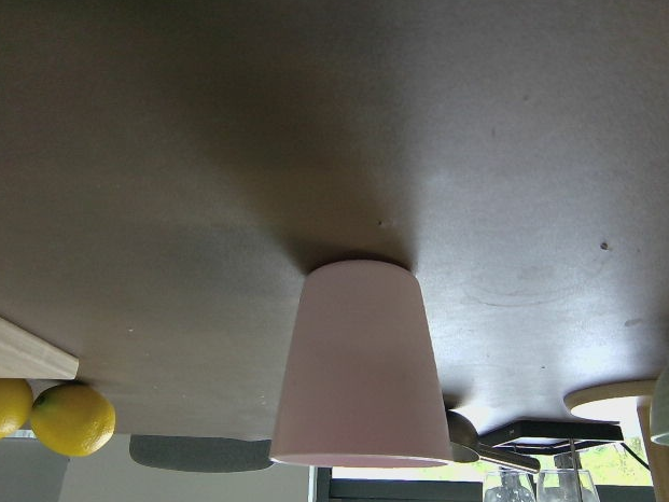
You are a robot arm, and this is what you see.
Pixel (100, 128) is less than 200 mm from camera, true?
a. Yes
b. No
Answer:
a
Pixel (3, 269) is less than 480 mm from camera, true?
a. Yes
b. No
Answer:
a
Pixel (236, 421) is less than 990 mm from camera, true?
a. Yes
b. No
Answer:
a
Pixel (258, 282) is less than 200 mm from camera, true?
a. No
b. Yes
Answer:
a
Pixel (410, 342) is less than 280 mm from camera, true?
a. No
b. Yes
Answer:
b
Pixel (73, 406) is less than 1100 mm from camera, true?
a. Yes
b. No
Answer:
a
